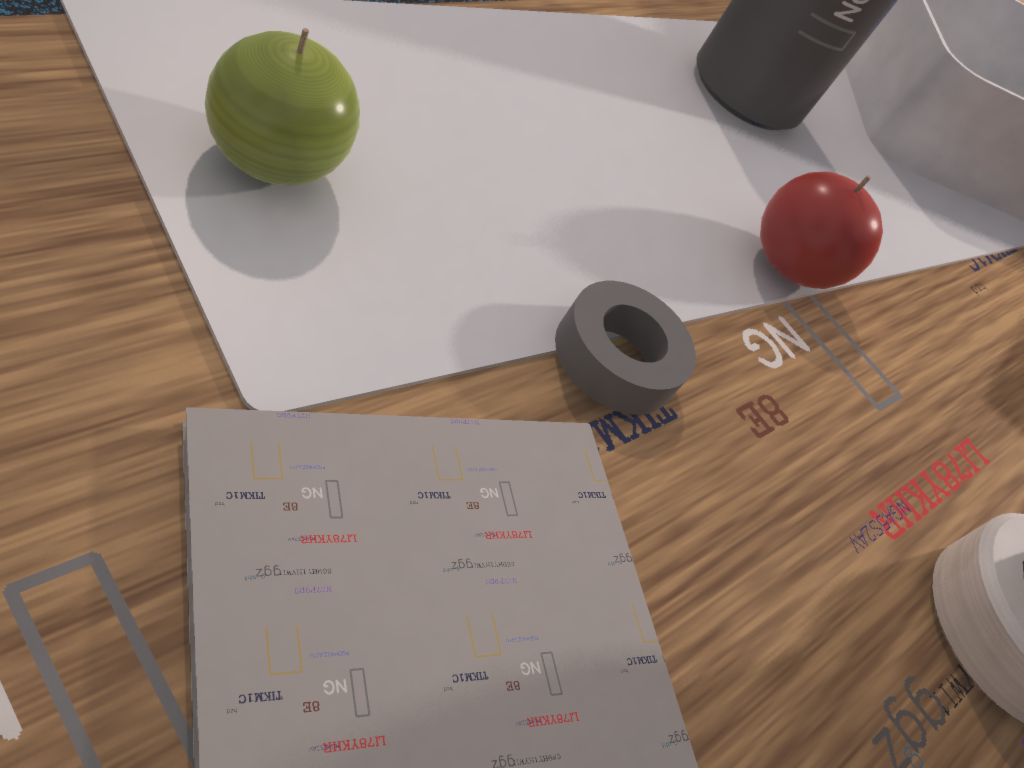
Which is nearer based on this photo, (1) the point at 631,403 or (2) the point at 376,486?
(2) the point at 376,486

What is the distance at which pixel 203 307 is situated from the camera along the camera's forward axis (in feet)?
1.126

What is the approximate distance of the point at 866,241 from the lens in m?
0.474

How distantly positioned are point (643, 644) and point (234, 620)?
0.139m

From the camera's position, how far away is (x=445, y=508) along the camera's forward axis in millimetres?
325

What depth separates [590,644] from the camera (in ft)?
1.037

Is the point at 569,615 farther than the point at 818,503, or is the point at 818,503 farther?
the point at 818,503

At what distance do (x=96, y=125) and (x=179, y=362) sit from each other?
12.2 cm

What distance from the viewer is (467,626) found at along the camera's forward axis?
301 millimetres

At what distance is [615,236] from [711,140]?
142 mm

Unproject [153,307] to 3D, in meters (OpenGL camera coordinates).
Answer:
(-0.130, 0.028, -0.337)

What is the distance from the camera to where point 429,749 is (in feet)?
0.896

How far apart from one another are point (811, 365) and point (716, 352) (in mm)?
60

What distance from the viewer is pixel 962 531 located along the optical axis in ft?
1.470

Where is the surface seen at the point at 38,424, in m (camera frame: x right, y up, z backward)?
(-0.150, -0.013, -0.294)

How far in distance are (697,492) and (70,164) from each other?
284mm

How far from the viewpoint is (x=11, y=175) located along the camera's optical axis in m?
0.347

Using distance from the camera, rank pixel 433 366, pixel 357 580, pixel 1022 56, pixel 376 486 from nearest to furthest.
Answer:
1. pixel 357 580
2. pixel 376 486
3. pixel 433 366
4. pixel 1022 56

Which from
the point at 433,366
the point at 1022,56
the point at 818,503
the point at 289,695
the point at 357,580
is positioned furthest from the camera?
the point at 1022,56

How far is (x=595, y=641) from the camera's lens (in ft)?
1.042

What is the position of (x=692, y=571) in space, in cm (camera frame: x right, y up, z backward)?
(7.1, -7.4, -36.6)

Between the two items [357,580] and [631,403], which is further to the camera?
[631,403]

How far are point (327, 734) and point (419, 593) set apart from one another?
0.177 ft
